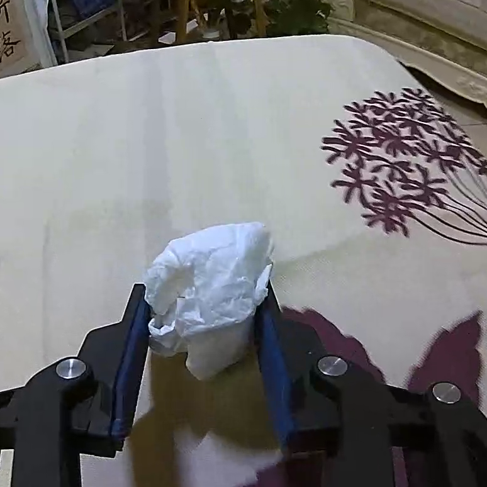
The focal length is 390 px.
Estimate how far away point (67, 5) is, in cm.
109.3
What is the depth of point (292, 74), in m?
0.237
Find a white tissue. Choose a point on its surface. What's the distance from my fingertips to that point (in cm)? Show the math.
Where the fingertips would meet: at (199, 300), depth ~ 13.1 cm
White tissue: at (207, 283), depth ~ 9.9 cm
Forward = object depth - fingertip depth = 9.9 - 13.1 = -3.2 cm
Right of the fingertips ~ 0.2 cm
Down from the fingertips ~ -1.3 cm
Straight-line distance = sqrt(forward**2 + right**2 + down**2) = sqrt((-3.2)**2 + 0.2**2 + (-1.3)**2) = 3.5 cm
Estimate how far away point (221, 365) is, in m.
0.109
